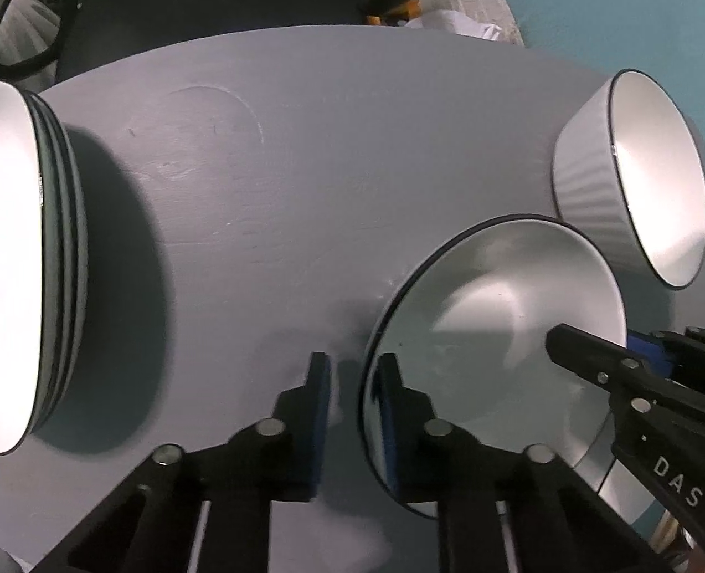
Operator: How far from the camera would you say the grey table at (297, 133) is (cm)? (Use 'N/A' if it's out of view.)
Robot: About 13.3 cm
Operator: What's the distance to pixel (381, 525) from the camera position (cm)?
Robot: About 15.4 cm
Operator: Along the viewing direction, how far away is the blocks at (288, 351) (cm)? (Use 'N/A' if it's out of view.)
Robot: N/A
Operator: Estimate how far from the lens pixel (554, 346) is. Give it in cm.
Robot: About 12.6 cm
